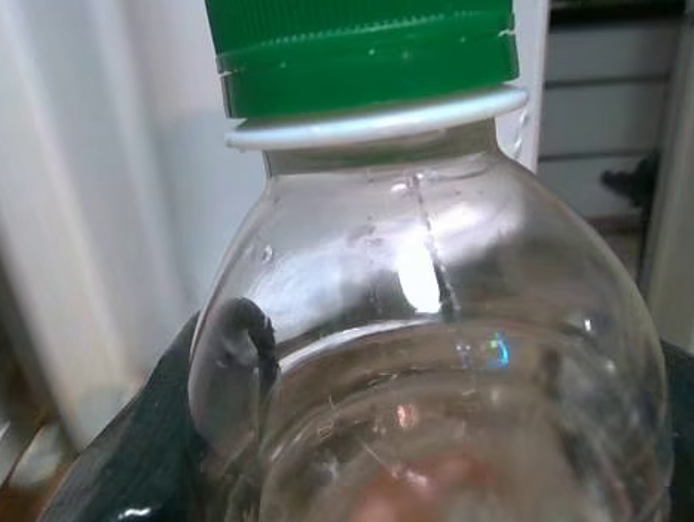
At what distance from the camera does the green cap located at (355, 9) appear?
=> approx. 5.7 cm
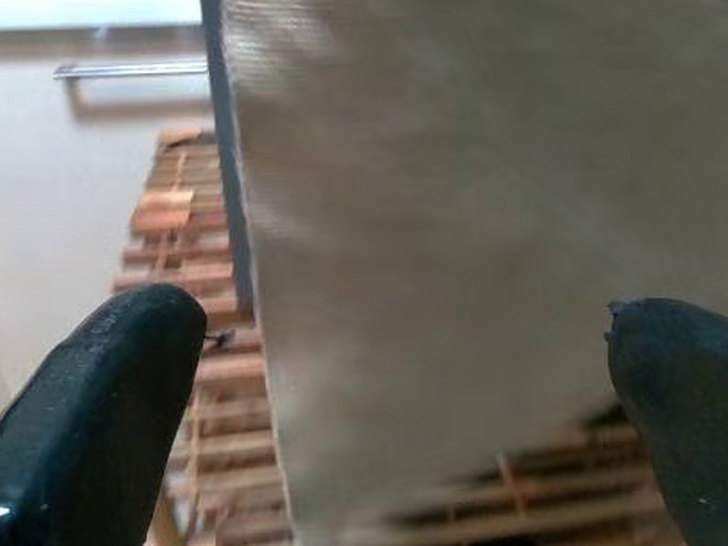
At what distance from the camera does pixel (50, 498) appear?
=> approx. 5.9 cm
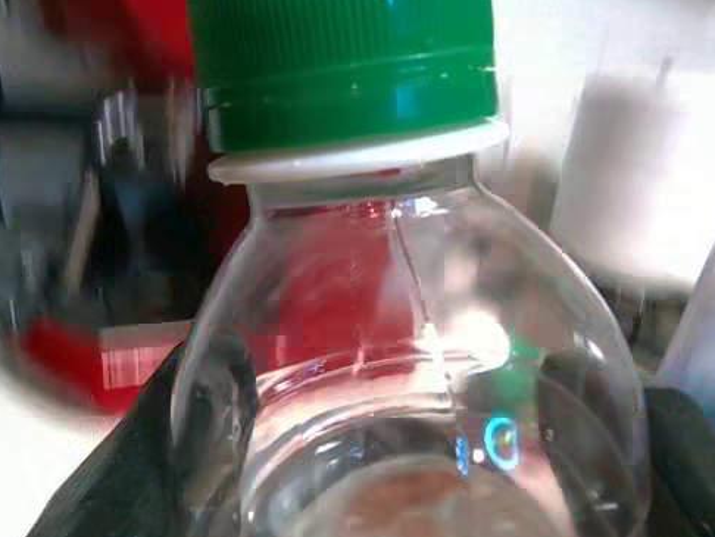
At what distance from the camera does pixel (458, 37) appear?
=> approx. 5.9 cm
